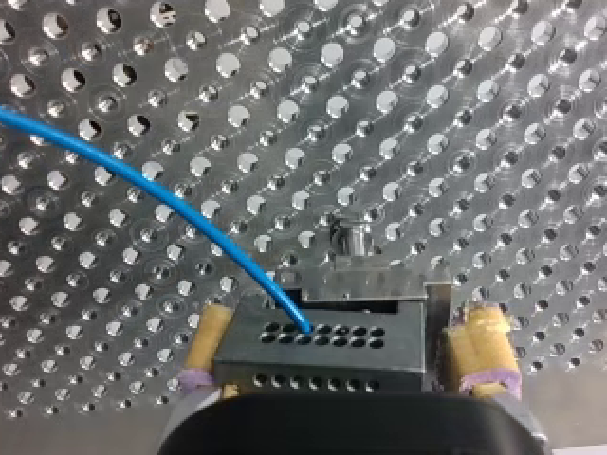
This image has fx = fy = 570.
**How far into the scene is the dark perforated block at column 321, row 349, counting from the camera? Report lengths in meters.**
0.109 meters.

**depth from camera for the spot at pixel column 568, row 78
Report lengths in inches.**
8.7 inches.

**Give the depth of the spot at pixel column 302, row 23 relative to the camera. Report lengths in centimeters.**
21.6 centimeters.

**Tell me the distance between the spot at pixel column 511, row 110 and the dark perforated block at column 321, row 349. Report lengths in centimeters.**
16.0 centimeters.

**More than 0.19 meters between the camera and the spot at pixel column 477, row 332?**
No.

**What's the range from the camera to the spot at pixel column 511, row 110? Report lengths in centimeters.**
22.8 centimeters.

